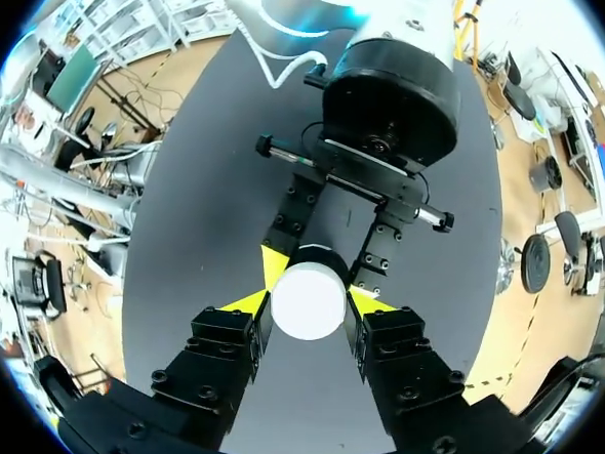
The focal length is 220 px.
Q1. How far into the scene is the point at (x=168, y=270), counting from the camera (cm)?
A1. approximately 32.0 centimeters

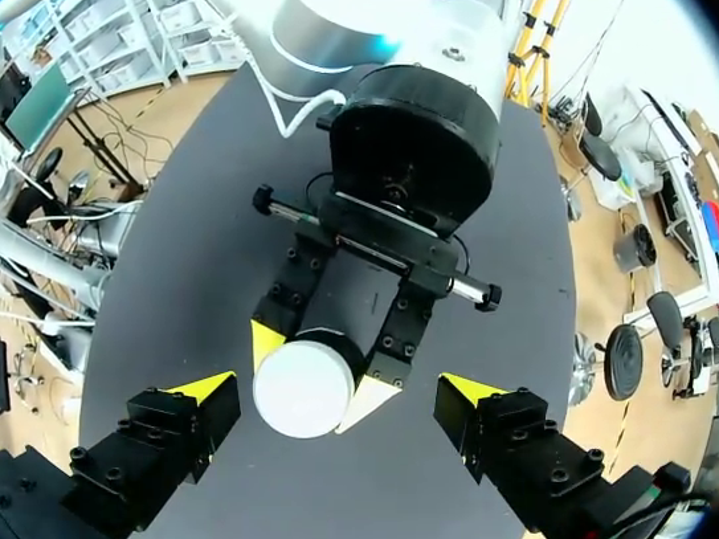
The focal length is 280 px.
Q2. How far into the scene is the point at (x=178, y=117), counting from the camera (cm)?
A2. approximately 145.6 centimeters

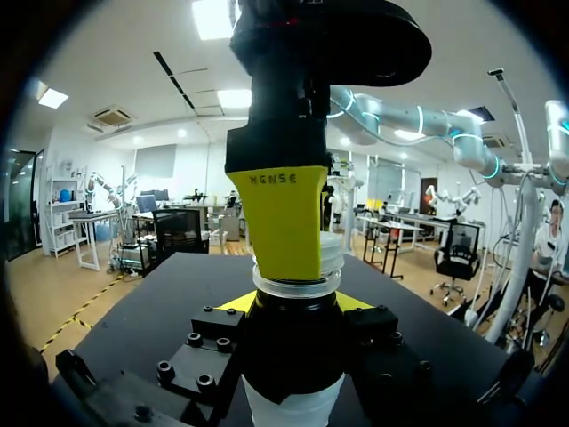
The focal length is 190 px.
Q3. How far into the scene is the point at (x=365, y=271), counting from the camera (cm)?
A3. approximately 54.5 centimeters

